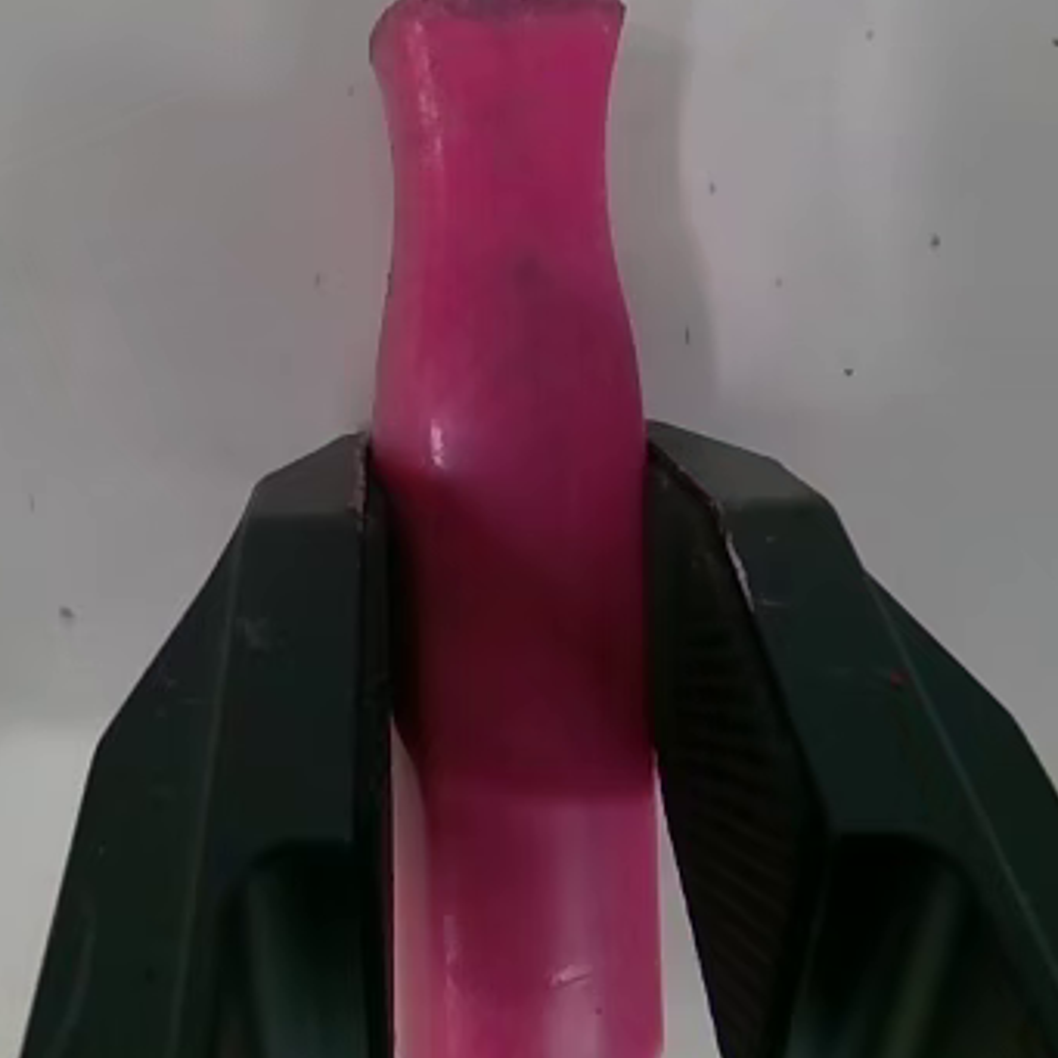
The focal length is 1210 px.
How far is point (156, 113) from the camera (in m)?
0.10
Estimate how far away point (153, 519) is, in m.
0.10
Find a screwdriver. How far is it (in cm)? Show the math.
Position in the image: (501, 184)
Edge pixels: (377, 373), (635, 366)
Apparent size = sqrt((635 - 377)**2 + (373 - 366)**2) = 258 px
Real size ~ 1.9 cm
Depth = focal length * real size / apparent size = 1210 * 1.9 / 258 = 8.9 cm
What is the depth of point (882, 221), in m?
0.10
